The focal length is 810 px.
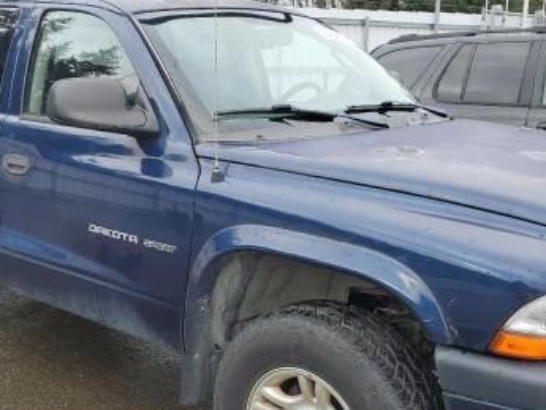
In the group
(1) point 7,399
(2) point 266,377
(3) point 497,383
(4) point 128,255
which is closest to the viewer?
(3) point 497,383

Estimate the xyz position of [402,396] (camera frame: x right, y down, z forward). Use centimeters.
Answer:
(39, 57, 239)

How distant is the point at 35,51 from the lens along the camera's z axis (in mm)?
3728

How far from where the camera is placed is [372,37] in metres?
14.4

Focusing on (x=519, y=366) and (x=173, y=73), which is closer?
(x=519, y=366)

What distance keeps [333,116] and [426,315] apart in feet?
4.15

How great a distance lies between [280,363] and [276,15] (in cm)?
198

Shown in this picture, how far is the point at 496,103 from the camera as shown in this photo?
6.47m

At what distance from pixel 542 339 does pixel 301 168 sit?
0.97m

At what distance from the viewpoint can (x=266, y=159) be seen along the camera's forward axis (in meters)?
2.85

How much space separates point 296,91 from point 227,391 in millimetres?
1420

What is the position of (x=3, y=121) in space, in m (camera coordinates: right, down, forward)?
(-1.24, -0.38, 3.70)

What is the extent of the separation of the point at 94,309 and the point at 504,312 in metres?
1.84

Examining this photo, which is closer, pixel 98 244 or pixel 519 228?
pixel 519 228

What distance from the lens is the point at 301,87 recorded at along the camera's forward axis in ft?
11.8

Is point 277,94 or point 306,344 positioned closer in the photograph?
point 306,344

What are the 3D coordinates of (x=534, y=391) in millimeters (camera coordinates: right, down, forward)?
(705, 505, 2172)

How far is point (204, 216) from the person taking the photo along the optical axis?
2.88 meters

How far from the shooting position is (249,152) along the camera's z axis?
9.52ft

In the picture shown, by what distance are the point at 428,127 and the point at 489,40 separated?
139 inches

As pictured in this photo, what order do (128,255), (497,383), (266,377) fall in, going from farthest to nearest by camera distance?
1. (128,255)
2. (266,377)
3. (497,383)

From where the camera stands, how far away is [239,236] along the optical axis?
273cm

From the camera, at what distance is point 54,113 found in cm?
303
